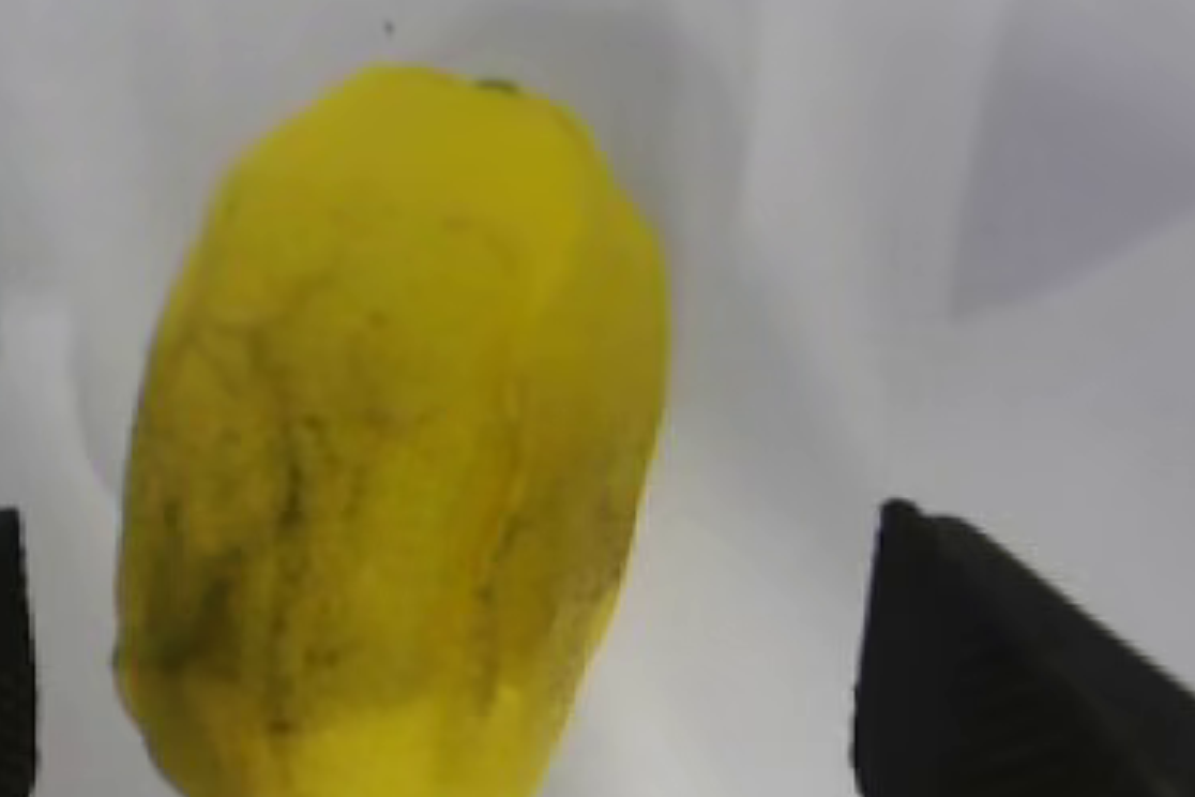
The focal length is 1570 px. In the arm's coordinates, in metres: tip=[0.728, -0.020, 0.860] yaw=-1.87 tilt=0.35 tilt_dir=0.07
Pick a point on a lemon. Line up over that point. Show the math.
Lemon: at (390, 464)
Spot straight below the gripper: (438, 629)
Error right in the picture ≈ -0.003 m
Error up in the picture ≈ 0.014 m
Picture right, in the arm's axes = (cos(yaw), sin(yaw)) = (cos(-1.87), sin(-1.87)) = (-0.295, -0.956)
Picture up, in the arm's axes = (-sin(yaw), cos(yaw)) = (0.956, -0.295)
Move = error right × picture right + error up × picture up = -0.003 × (-0.295, -0.956) + 0.014 × (0.956, -0.295) = (0.014, -0.001) m
Target = tip + move = (0.728, -0.020) + (0.014, -0.001) = (0.742, -0.021) m
Distance to move = √(0.014² + (-0.001)²) = 0.014 m
Lined up to begin with (within 0.02 m)? 0.014 < 0.02, so yes
